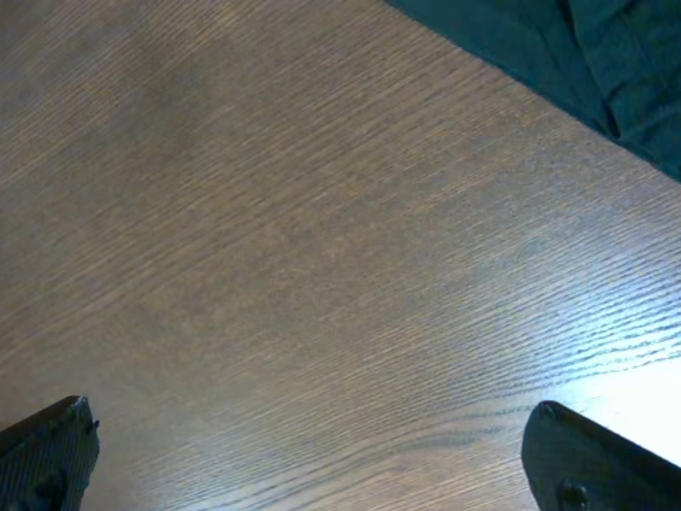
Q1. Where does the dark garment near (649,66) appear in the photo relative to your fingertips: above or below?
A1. The dark garment near (649,66) appears above the fingertips in the photo.

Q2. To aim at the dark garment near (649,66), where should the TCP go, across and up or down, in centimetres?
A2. Just 16.5 centimeters right and 6.2 centimeters up.

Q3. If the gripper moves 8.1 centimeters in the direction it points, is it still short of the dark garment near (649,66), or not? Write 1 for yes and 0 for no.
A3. 1

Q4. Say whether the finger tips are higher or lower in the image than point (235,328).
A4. The finger tips are lower in the image.

